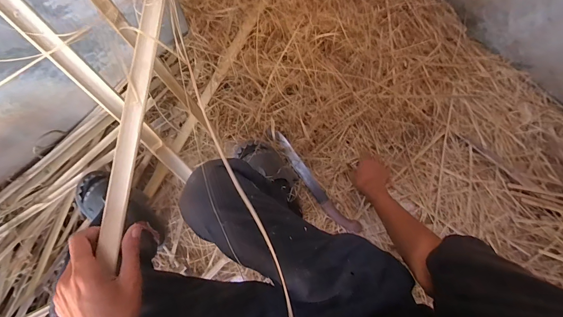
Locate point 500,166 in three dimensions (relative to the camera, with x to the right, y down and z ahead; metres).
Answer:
(0.671, 0.025, 0.990)

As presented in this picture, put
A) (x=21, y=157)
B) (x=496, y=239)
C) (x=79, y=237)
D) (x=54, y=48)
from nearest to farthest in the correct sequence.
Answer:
(x=79, y=237) → (x=54, y=48) → (x=21, y=157) → (x=496, y=239)

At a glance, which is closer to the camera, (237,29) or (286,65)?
(286,65)

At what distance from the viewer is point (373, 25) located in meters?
0.975

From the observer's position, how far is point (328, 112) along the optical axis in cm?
93.1

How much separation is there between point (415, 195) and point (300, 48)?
0.550m

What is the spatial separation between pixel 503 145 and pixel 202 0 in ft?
3.621

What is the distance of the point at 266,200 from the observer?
19.82 inches

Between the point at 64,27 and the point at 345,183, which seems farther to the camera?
the point at 345,183

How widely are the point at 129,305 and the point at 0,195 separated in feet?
2.593

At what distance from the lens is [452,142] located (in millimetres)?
998

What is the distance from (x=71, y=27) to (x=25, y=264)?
659 mm

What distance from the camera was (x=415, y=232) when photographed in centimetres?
59.0

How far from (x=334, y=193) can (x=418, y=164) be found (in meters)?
0.274

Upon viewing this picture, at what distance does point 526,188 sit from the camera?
3.192 feet

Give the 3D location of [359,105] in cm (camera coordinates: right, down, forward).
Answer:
(23.3, -15.9, 94.9)

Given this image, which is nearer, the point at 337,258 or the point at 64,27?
the point at 337,258

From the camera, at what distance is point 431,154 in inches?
39.00

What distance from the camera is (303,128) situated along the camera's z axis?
925mm

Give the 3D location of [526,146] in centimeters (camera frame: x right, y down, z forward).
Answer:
(77.0, -3.7, 101.7)

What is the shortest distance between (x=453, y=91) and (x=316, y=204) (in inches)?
22.06

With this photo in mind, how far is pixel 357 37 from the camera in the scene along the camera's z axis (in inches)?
37.51

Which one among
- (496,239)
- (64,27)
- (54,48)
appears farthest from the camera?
(496,239)
